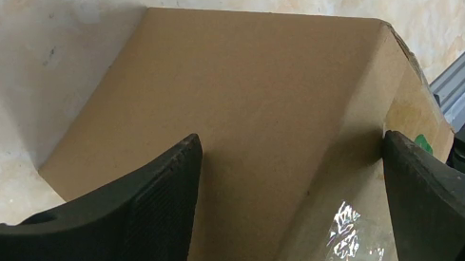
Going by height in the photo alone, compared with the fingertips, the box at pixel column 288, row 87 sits higher.
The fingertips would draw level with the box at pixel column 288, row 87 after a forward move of 1 centimetre.
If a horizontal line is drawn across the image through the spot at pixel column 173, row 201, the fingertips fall above it.
